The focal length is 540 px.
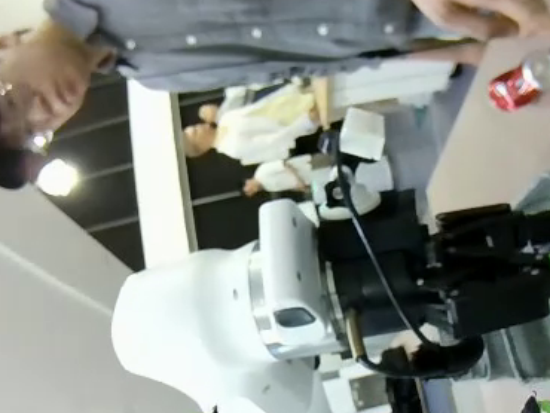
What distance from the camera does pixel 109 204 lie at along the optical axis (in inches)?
266.95

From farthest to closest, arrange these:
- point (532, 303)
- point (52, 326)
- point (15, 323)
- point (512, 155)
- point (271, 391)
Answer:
point (52, 326) > point (15, 323) > point (512, 155) > point (271, 391) > point (532, 303)

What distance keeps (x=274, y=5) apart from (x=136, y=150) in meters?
6.558

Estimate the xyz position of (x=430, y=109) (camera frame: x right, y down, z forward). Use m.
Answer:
(1.153, -0.753, 3.977)

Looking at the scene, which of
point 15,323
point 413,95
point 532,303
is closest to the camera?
point 532,303

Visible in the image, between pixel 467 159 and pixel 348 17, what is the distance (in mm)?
392

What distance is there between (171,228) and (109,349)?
10.513 feet

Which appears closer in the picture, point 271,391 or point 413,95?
point 271,391

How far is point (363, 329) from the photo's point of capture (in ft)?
1.090

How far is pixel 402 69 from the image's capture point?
3.011 metres

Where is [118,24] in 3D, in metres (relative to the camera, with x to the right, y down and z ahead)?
(-0.218, -0.254, 0.710)

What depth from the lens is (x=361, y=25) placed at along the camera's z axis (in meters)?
0.750

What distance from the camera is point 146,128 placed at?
709.4cm

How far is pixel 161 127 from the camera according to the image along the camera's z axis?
23.264 ft

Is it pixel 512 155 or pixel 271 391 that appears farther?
pixel 512 155

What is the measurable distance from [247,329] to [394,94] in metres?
3.024

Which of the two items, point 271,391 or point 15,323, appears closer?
point 271,391

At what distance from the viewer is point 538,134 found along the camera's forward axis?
67.2 cm

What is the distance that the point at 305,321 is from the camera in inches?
12.26

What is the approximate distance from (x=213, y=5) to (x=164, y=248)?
20.172 feet

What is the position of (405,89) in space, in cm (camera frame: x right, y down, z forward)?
(76.8, -71.5, 318.9)

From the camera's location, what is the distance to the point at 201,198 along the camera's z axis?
7.155 meters

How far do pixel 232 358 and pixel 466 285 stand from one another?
160 millimetres
